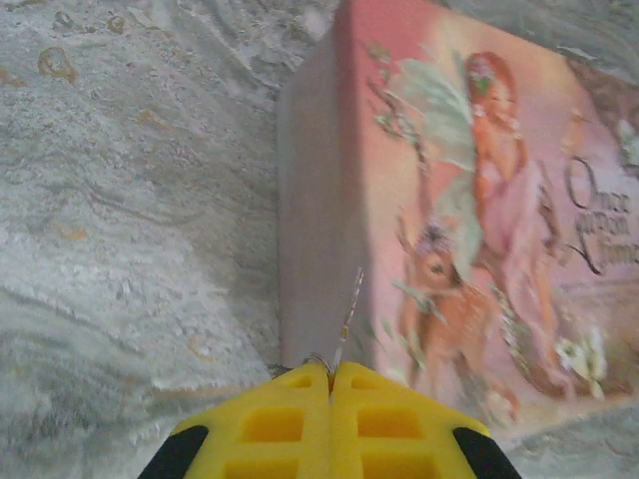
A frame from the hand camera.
[request] So how far is the key at (348, 314) from the spot at pixel (516, 421)? Measure in m. Tell me briefly.
[reply] Roughly 0.082 meters.
[request] Say the depth of the key at (348, 314). Measure in m. Tell me briefly.
[reply] Looks like 0.137 meters.
[request] Depth reading at the spot at pixel (511, 294)? Measure in m. Tell me briefly.
[reply] 0.161 meters.
[request] please estimate depth for the spot at pixel (529, 245)
Measure in m. Tell me briefly.
[reply] Estimated at 0.171 meters.
[request] What's the range from the camera to the spot at pixel (119, 202)? Measure in m. Tell me briefly.
[reply] Depth: 0.174 meters.
[request] Please compute the straight-line distance between the spot at pixel (155, 383) and the spot at pixel (511, 294). Measure in m. Tell me briefly.
[reply] The distance is about 0.157 meters.
